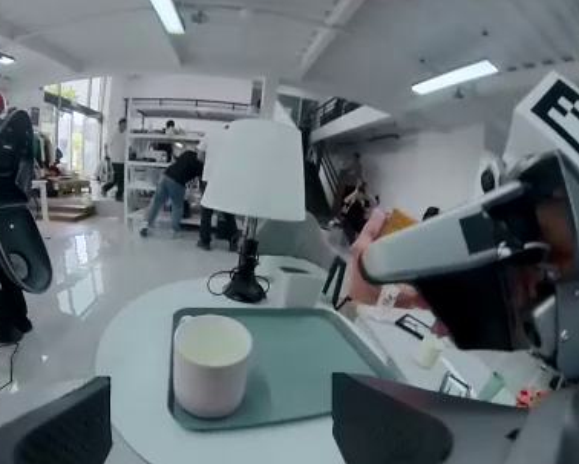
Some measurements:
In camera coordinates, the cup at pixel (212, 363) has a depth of 17 centimeters.
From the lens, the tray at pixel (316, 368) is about 32 centimeters away.
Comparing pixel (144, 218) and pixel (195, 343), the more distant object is pixel (144, 218).
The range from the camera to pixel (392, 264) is 13 centimeters.
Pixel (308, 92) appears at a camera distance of 387 centimeters.
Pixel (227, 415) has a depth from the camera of 20 centimeters.
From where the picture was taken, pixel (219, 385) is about 18 centimeters away.
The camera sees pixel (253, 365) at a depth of 29 centimeters.
